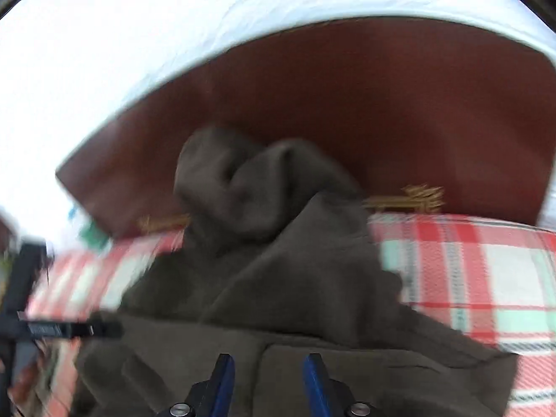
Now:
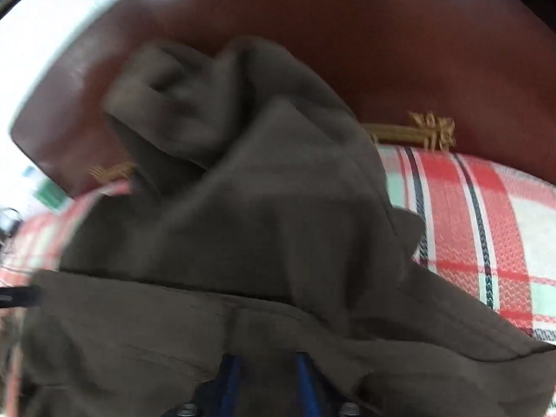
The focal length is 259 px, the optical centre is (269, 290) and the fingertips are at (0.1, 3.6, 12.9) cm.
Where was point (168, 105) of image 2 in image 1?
[234, 191]
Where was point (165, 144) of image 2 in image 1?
[232, 223]
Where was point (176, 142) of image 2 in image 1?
[239, 222]
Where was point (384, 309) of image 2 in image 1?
[382, 337]
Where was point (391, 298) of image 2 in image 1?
[386, 329]
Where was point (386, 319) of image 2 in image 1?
[384, 341]
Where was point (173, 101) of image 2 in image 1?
[237, 188]
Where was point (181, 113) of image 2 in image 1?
[242, 199]
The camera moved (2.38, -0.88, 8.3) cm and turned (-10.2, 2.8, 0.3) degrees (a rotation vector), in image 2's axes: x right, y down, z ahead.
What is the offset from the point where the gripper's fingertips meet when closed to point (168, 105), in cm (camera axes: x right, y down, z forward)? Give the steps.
Match in image 1: (234, 191)
Lens distortion: too large to triangulate
Depth by eye ≈ 11.8 cm
Right of the camera ≈ -6.1 cm
Down from the camera ≈ -11.2 cm
From the fingertips = (right, down, depth) - fingertips = (-6.1, -11.2, 11.8) - (0.1, 3.6, 12.9) = (-6.2, -14.8, -1.1) cm
Between the fingers? no
